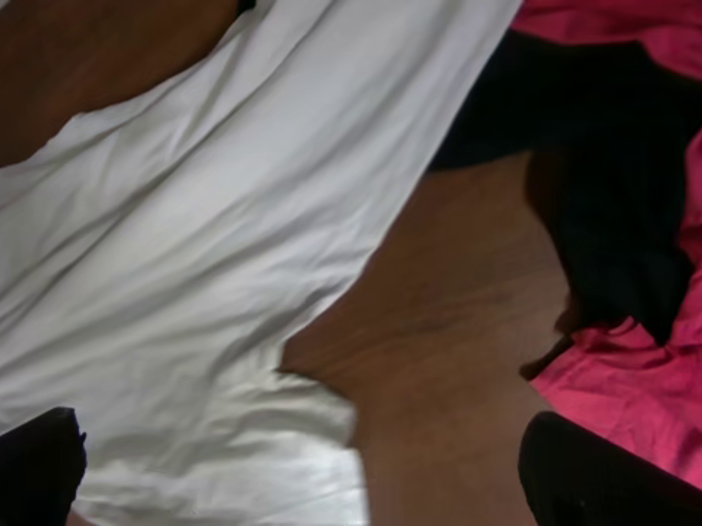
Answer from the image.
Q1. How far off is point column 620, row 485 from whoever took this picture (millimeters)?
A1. Close to 72 mm.

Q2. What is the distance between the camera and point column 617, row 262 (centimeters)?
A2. Maybe 32.4 cm.

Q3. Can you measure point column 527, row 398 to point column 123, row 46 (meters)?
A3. Straight line: 0.430 m.

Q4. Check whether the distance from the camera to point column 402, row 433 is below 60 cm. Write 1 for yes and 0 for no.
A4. 1

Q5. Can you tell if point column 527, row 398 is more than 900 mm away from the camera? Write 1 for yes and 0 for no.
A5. 0

